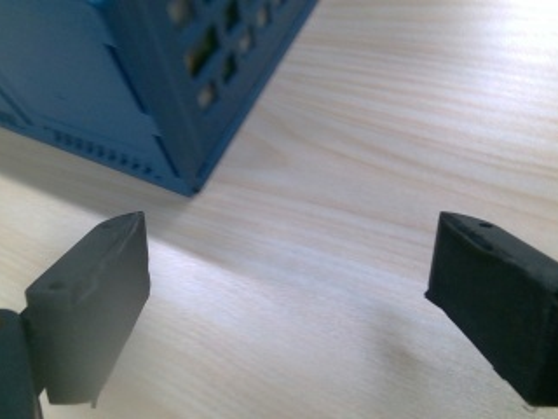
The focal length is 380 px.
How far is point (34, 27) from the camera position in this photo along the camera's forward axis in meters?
0.101

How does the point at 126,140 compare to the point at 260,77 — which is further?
the point at 260,77

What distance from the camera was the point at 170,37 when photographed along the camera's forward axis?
111 mm

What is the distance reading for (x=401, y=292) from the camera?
13.5 cm

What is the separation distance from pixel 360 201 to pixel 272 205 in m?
0.035

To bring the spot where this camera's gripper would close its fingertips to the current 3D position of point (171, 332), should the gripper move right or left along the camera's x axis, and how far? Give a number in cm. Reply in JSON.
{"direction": "left", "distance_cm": 4.0}

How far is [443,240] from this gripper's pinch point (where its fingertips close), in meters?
0.043

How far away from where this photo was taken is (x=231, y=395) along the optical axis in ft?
0.400

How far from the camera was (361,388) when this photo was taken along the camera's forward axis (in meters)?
0.121

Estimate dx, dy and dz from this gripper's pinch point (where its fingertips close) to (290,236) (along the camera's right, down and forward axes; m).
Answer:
(0.002, 0.004, 0.037)

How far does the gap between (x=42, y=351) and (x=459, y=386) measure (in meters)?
0.116

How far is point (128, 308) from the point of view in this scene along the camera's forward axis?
0.278 feet

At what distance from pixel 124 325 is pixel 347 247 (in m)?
0.088

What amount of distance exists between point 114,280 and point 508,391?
119 millimetres

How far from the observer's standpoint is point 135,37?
0.098 meters

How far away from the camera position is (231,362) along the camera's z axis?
127mm

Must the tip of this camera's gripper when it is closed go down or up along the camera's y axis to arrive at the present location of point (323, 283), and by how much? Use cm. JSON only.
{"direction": "down", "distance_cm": 2.1}

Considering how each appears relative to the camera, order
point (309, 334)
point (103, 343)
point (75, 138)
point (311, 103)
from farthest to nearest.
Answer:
point (311, 103) → point (75, 138) → point (309, 334) → point (103, 343)

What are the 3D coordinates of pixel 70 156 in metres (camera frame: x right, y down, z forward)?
(-0.101, -0.026, 0.178)

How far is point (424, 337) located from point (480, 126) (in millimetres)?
98

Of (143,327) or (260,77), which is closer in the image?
(143,327)

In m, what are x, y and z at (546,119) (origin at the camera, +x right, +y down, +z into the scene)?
(0.115, -0.039, 0.169)

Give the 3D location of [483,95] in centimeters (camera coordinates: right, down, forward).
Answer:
(9.4, -5.2, 17.9)

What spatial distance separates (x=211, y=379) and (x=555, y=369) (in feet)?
0.311

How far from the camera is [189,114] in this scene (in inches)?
5.33

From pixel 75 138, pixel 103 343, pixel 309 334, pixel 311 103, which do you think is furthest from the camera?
pixel 311 103

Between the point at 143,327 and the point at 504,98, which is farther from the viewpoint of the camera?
the point at 504,98
